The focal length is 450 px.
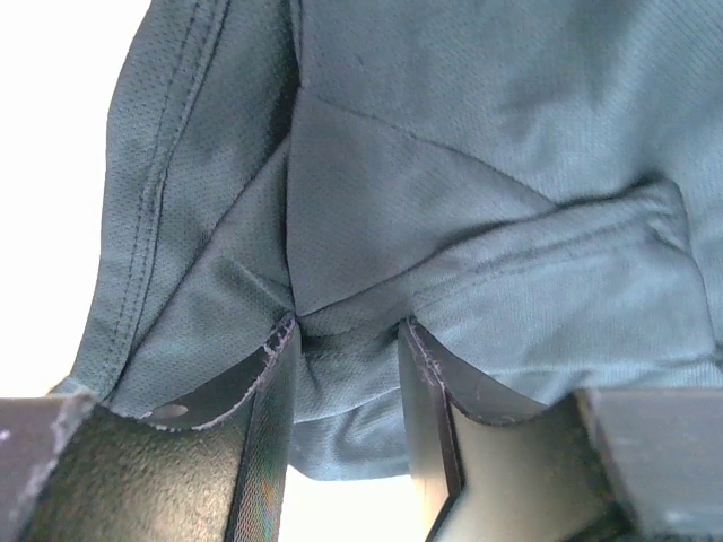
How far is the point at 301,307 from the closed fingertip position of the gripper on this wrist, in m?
0.019

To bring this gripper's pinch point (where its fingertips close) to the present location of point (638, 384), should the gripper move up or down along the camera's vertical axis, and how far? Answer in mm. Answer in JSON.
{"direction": "down", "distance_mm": 30}

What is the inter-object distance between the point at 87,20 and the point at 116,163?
0.031 meters

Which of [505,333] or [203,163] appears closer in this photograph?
[203,163]

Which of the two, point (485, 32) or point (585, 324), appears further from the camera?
point (585, 324)

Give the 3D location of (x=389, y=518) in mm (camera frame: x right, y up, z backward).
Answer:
(14, -131, -235)

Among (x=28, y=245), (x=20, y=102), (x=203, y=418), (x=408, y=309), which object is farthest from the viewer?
(x=408, y=309)

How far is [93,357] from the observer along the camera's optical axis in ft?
0.460

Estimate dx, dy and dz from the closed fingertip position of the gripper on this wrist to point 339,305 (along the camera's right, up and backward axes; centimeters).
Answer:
(-0.4, 0.8, 0.6)

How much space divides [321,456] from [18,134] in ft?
0.481

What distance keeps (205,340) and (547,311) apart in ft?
0.393

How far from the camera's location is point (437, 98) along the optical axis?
11.6cm

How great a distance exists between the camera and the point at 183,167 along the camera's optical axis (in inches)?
4.46

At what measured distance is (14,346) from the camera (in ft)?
0.450

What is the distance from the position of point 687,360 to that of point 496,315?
0.095 metres

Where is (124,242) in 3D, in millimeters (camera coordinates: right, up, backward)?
(-65, 9, -121)

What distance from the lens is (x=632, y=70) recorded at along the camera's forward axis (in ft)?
0.385

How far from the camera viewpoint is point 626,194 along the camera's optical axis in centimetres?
14.2

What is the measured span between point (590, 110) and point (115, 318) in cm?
15.0

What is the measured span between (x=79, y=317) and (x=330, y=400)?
0.084m

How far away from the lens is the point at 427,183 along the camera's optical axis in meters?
0.126

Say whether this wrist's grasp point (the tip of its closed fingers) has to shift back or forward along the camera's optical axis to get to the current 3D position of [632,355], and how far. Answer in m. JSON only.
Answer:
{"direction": "forward", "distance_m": 0.027}

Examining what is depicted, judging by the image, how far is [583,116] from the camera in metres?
0.122

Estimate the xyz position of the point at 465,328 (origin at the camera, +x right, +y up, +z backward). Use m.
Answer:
(0.036, -0.019, -0.157)

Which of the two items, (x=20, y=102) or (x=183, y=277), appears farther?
(x=183, y=277)

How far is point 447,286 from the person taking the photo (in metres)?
0.146

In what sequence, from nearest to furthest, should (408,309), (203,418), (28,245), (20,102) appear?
(203,418), (20,102), (28,245), (408,309)
